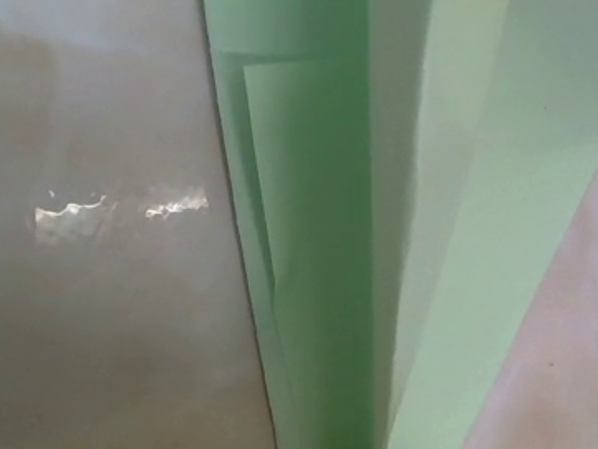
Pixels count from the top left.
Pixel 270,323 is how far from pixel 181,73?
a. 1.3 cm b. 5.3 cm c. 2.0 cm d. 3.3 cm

d

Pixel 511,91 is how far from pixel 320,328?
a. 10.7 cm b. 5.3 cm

b

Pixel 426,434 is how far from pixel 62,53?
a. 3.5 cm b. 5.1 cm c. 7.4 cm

c

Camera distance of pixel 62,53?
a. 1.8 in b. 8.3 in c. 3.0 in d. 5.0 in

c

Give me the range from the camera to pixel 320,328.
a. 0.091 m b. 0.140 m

a

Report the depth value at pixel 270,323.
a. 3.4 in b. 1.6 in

a

